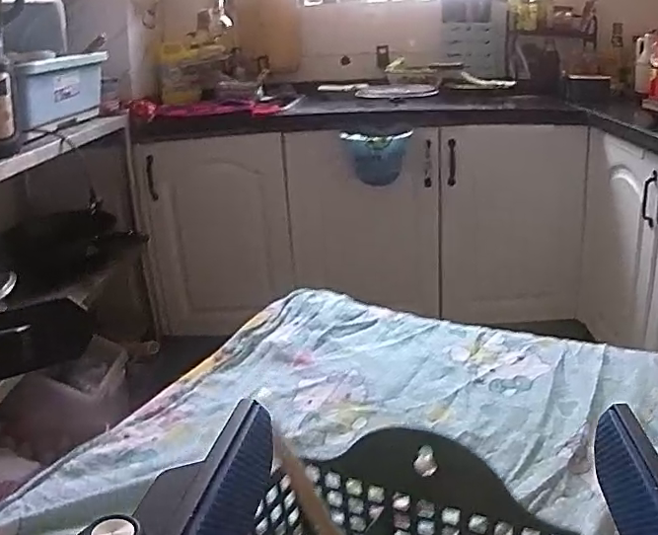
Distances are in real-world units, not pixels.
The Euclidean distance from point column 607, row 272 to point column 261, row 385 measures 3.7 ft.
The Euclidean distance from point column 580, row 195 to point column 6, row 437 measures 5.0 ft.
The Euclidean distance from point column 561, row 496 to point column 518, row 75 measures 5.7 ft.
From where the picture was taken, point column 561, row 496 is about 1.4 ft away.
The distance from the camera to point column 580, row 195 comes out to 5.1 ft.
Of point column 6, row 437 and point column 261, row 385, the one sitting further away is point column 6, row 437.
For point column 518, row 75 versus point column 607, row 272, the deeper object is point column 518, row 75.
